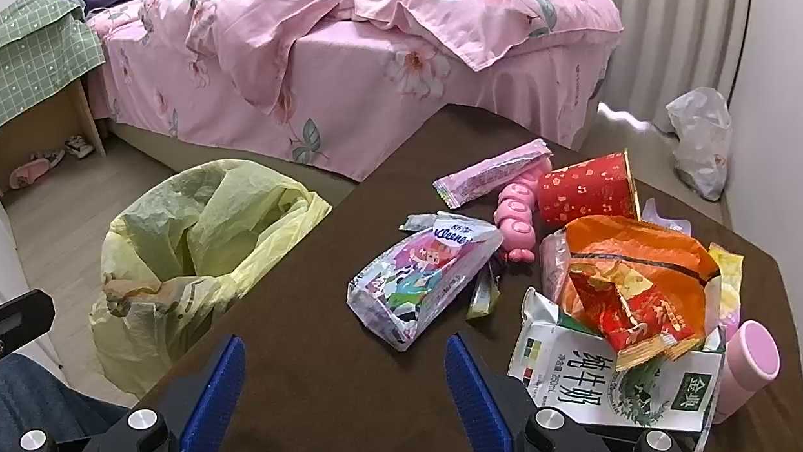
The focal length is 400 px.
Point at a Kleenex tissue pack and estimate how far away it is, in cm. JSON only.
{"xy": [421, 279], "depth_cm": 25.6}
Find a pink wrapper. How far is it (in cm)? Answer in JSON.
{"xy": [492, 181], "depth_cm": 33.8}
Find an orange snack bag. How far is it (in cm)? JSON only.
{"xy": [634, 279], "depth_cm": 19.5}
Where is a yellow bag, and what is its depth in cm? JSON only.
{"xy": [188, 258], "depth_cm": 43.4}
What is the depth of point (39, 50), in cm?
113.0
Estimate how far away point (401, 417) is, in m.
0.210
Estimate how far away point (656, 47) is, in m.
1.373
